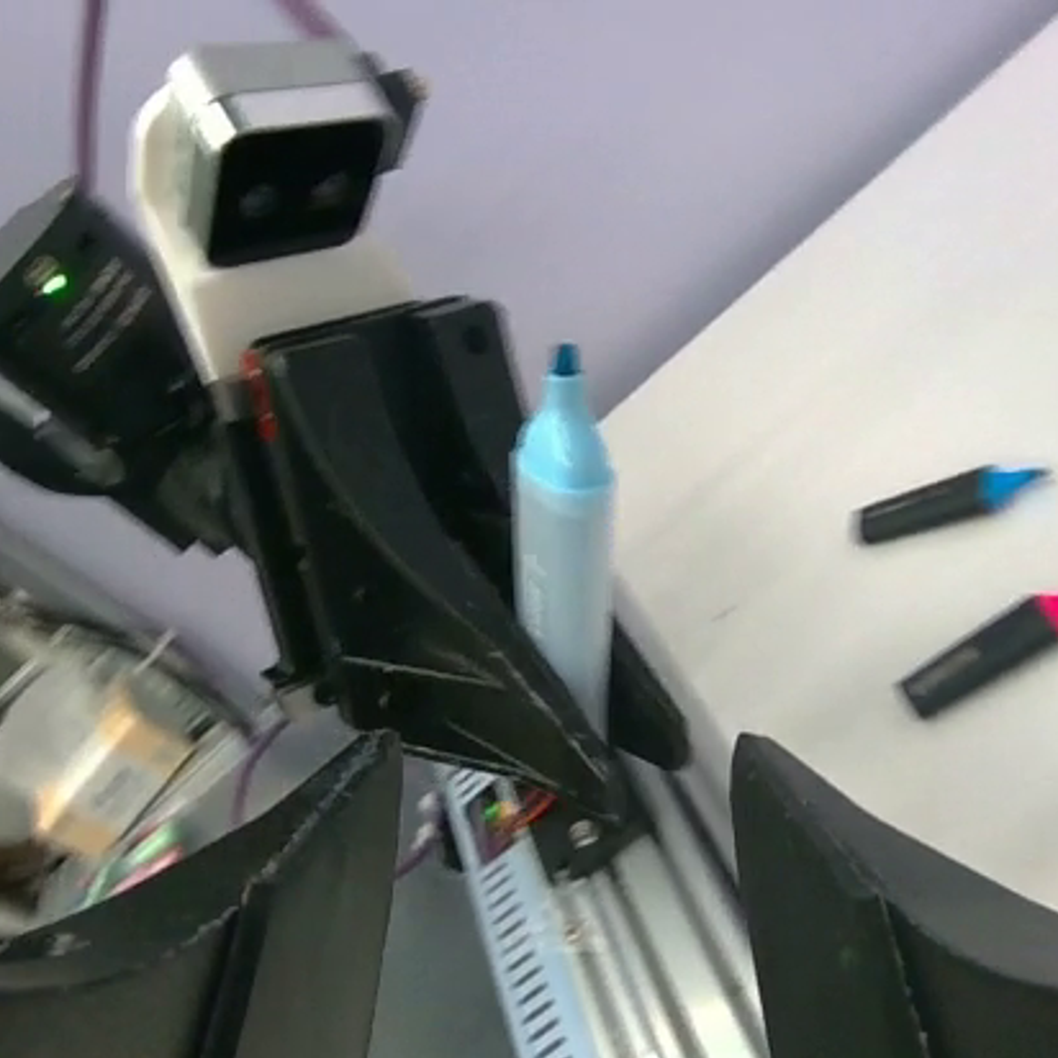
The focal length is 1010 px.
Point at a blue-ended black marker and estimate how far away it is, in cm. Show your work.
Pixel: (974, 494)
Edges: (856, 534), (1046, 470)
Apparent size = √((1046 - 856)² + (534 - 470)²) = 200 px
Real size ≈ 9.8 cm
Depth = focal length · real size / apparent size = 1010 · 9.8 / 200 = 49.5 cm
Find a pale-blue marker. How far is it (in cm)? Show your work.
Pixel: (558, 463)
Edges: (514, 539), (612, 539)
Apparent size = 612 - 514 = 98 px
Real size ≈ 2.0 cm
Depth = focal length · real size / apparent size = 1010 · 2.0 / 98 = 20.6 cm
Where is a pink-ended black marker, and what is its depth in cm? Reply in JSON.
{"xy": [1038, 622], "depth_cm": 43.8}
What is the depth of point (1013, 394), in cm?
54.7
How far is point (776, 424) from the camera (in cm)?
66.2
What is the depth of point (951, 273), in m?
0.639
